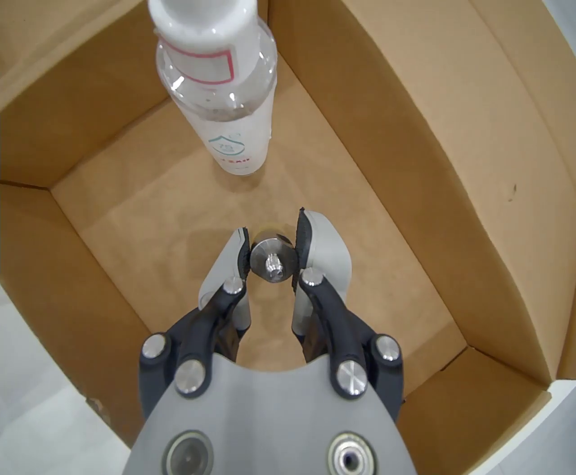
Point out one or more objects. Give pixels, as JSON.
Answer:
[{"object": "upright clear bottle", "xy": [225, 89]}]

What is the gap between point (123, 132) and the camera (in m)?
0.159

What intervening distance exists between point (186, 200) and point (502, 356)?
0.906 ft

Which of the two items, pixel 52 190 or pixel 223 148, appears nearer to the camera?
pixel 223 148

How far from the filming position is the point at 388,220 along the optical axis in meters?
0.175

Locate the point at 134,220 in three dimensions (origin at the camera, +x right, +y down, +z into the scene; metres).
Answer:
(-0.110, -0.007, 0.163)

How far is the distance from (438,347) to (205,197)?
23.8 centimetres

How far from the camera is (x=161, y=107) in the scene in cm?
16.0

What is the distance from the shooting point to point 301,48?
0.141m

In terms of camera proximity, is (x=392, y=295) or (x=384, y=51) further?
(x=392, y=295)

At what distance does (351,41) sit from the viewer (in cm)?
10.9

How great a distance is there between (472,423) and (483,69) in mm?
268

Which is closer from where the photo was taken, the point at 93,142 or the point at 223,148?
the point at 223,148

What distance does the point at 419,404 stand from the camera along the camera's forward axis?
0.169m

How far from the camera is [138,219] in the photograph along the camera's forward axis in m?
0.163

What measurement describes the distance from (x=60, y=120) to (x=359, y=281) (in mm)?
231

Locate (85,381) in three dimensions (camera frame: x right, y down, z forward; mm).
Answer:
(-100, 79, 104)

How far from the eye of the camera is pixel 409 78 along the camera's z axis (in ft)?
0.349
